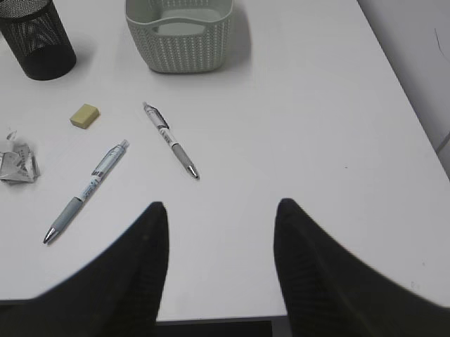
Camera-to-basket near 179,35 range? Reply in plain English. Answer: 45.1 cm or so.
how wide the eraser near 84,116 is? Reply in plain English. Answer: Maybe 3.4 cm.
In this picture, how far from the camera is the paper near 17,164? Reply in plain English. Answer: Close to 39.5 cm.
